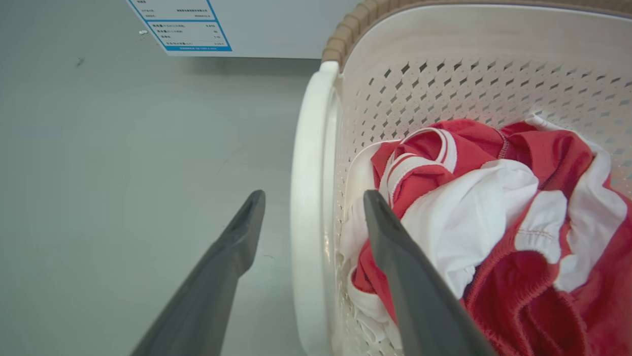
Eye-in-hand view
<question>Which one's further back, the point at [259, 134] or the wall located at [444, 82]?</question>
<answer>The point at [259, 134]</answer>
<question>Is the point at [540, 153] less than 300 millimetres away from where the picture was taken?</question>
<answer>Yep</answer>
<question>Could you check which is nearer to the camera, the point at [414, 126] or the point at [381, 62]?</question>
<answer>The point at [381, 62]</answer>
<question>The point at [259, 134] from the point at [540, 153], distance in millimetres?</question>
<answer>258 millimetres</answer>
<question>Say the depth of the blue-edged label located at [180, 21]. (Unit: millimetres)</question>
<answer>226 millimetres</answer>
<question>does the point at [195, 209] exceed 100 millimetres in distance from the camera</question>
<answer>Yep</answer>
